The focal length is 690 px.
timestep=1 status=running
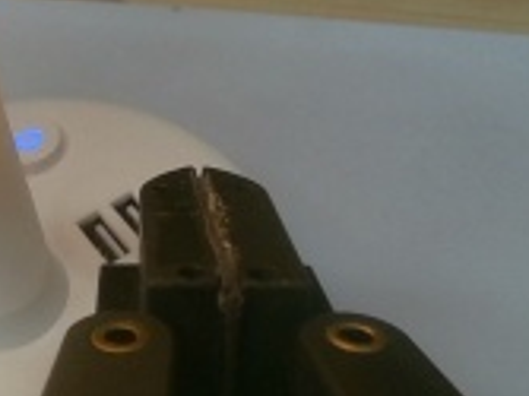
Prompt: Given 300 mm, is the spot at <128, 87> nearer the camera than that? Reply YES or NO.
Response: YES.

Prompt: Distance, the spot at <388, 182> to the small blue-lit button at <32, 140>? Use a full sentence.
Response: The segment joining the spot at <388, 182> and the small blue-lit button at <32, 140> has a length of 96 mm.

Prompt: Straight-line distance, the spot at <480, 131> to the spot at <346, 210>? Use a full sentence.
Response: The distance of the spot at <480, 131> from the spot at <346, 210> is about 49 mm.

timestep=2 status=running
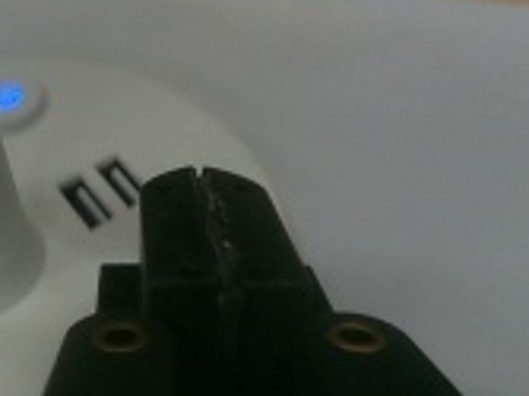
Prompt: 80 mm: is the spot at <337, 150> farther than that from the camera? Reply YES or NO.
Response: YES.

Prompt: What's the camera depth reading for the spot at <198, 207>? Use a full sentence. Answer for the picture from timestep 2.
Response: Relative to the camera, the spot at <198, 207> sits at a depth of 93 mm.

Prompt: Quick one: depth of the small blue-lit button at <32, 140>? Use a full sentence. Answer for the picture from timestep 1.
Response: The small blue-lit button at <32, 140> has a depth from the camera of 153 mm.

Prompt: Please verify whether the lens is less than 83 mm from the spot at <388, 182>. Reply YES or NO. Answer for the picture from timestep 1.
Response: NO.

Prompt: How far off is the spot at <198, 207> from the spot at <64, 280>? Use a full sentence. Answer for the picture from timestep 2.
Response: The real-world distance between the spot at <64, 280> and the spot at <198, 207> is approximately 38 mm.

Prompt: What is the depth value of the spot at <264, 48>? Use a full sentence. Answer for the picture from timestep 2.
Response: In camera coordinates, the spot at <264, 48> has a depth of 205 mm.

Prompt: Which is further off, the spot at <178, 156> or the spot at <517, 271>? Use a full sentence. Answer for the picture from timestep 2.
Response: Looking at the spot at <178, 156> and the spot at <517, 271>, the one further back is the spot at <517, 271>.

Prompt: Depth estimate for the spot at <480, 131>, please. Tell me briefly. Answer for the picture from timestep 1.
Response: The scene depth at the spot at <480, 131> is 210 mm.

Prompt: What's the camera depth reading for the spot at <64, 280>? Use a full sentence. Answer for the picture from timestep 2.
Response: From the lens, the spot at <64, 280> is about 117 mm away.

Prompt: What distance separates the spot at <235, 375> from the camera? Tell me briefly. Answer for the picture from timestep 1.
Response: The scene depth at the spot at <235, 375> is 78 mm.

